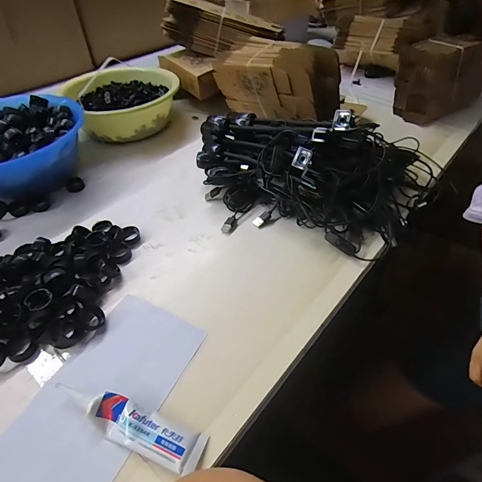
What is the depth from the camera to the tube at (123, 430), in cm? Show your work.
Edges: (55, 385), (201, 455)
Physical size across the view: about 14.8 cm
Size in pixels = sqrt((201 - 55)^2 + (455 - 385)^2) = 162 px
Focal length: about 330 px
Depth = focal length * physical size / size in pixels = 330 * 14.8 / 162 = 30.1 cm
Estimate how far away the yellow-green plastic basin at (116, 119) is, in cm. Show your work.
Edges: (59, 89), (178, 88)
Physical size across the view: about 25.5 cm
Size in pixels = sqrt((178 - 59)^2 + (89 - 88)^2) = 119 px
Depth = focal length * physical size / size in pixels = 330 * 25.5 / 119 = 70.7 cm
